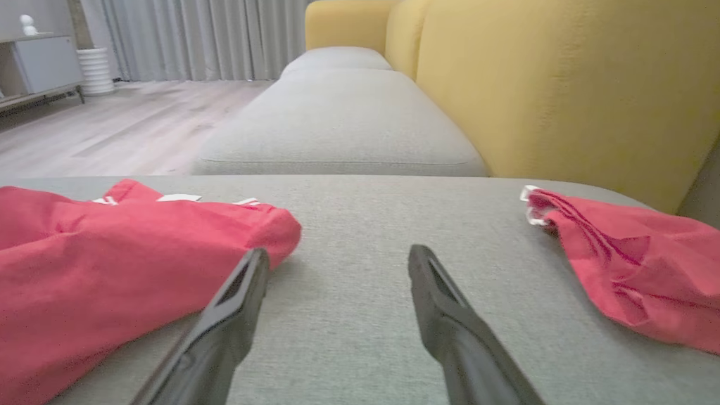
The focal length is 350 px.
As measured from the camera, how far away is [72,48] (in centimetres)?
237.8

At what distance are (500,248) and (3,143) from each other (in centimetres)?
251.1

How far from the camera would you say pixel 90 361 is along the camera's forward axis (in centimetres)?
16.9

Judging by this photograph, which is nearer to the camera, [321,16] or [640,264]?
[640,264]

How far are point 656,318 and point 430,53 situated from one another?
125.9 cm

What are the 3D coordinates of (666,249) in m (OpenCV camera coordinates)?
(0.187, 0.029, 0.219)

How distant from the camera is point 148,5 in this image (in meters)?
3.190

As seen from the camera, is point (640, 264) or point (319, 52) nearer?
point (640, 264)

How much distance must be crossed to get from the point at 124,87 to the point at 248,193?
3.613m

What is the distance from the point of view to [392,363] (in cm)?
19.4

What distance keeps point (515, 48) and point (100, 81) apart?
10.845 feet

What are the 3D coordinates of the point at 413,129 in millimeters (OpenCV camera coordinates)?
(104, -143, 712)

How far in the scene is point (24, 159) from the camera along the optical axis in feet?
4.917

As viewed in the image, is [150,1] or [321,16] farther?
[150,1]

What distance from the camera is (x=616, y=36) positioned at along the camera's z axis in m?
0.500

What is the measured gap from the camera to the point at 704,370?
202 millimetres

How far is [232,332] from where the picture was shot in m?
0.076

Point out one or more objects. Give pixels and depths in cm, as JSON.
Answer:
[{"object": "garment", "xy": [59, 280], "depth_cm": 16.0}, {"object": "yellow backrest", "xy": [586, 68], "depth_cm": 52.2}, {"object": "red cloth", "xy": [657, 280], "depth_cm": 21.2}]
